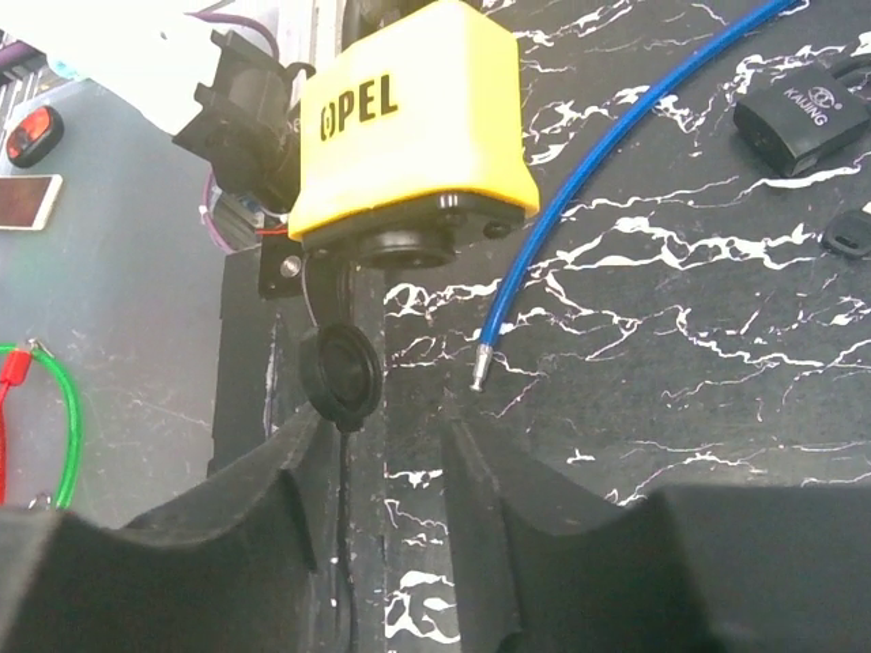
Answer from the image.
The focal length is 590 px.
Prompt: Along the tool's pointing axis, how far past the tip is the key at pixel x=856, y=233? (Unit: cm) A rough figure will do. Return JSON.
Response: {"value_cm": 17}

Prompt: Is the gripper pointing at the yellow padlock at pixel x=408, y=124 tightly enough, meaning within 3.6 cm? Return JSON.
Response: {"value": false}

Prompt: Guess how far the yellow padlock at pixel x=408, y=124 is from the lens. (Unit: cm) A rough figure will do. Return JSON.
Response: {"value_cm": 10}

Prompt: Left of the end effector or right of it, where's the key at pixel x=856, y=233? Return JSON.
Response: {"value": "right"}

